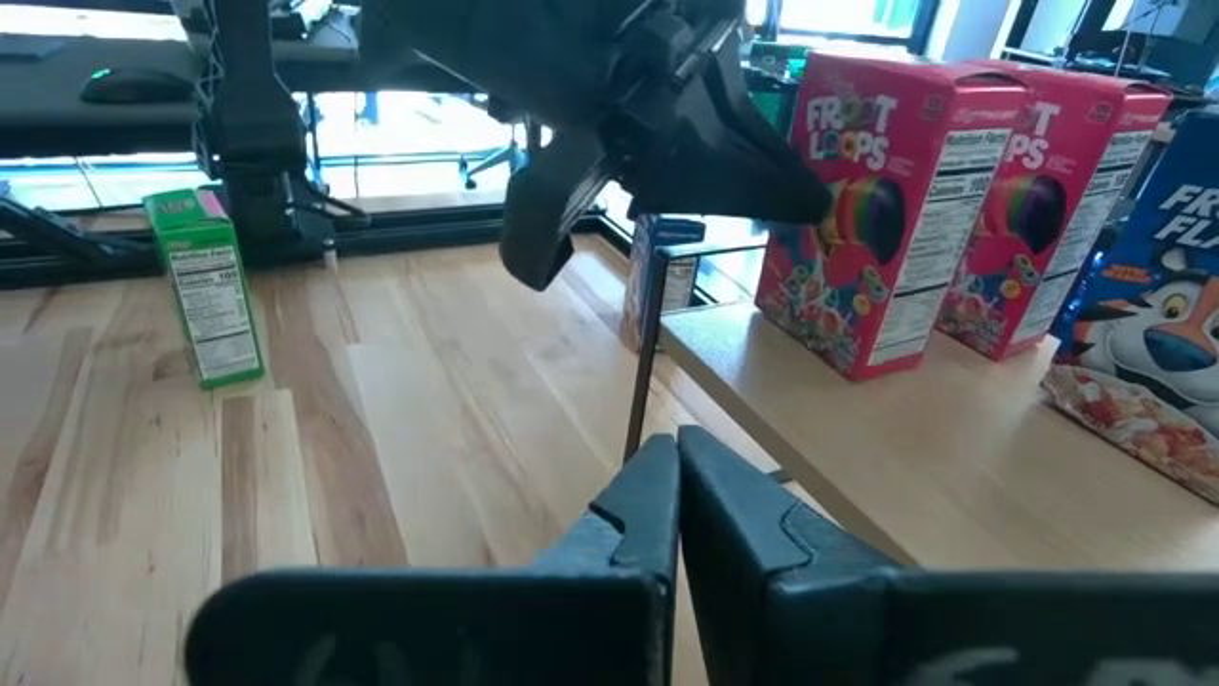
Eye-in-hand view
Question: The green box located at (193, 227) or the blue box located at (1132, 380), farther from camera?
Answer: the green box

